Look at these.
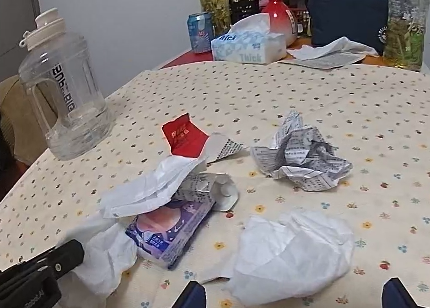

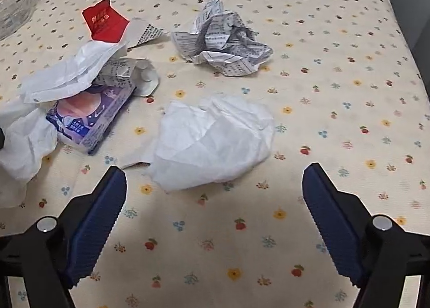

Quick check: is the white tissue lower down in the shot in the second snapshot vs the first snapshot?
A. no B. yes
A. no
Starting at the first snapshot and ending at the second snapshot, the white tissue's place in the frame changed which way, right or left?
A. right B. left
B. left
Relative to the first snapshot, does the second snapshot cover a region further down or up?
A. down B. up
A. down
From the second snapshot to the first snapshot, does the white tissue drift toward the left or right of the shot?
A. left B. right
B. right
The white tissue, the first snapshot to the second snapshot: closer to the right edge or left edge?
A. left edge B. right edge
A. left edge
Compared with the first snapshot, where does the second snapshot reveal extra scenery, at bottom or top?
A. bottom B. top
A. bottom
